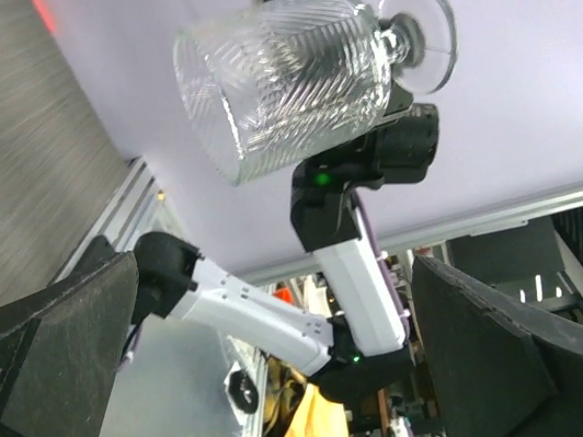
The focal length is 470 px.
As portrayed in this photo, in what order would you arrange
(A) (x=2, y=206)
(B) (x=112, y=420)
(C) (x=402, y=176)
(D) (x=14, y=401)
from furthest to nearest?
(B) (x=112, y=420) → (A) (x=2, y=206) → (C) (x=402, y=176) → (D) (x=14, y=401)

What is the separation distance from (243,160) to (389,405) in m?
3.185

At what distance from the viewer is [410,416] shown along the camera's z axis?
327.9 cm

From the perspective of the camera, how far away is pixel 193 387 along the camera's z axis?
0.766 m

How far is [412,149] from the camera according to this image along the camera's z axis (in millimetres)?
403

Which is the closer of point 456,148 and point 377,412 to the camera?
point 456,148

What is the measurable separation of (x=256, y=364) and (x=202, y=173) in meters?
0.478

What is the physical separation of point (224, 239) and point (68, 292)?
79.1 centimetres

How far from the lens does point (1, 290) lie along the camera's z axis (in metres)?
0.458

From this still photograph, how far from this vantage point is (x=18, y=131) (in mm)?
534

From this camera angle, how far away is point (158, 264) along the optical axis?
1.631 ft

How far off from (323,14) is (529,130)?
2.227 ft

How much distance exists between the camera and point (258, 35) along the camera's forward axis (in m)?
0.174

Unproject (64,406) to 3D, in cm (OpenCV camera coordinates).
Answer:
(-4.8, 4.0, 10.0)

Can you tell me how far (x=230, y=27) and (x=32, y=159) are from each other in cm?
46.5

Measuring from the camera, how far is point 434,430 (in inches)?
139.35

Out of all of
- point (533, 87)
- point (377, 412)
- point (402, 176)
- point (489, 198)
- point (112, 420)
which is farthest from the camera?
point (377, 412)

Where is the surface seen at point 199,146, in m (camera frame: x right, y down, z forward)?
(-0.153, -0.121, 0.787)

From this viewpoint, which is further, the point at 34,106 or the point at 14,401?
the point at 34,106

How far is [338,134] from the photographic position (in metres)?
0.194

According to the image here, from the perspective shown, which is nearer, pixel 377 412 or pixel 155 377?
pixel 155 377

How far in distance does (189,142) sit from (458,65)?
1.441 ft

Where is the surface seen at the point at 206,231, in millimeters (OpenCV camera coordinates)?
(-159, 24, 883)
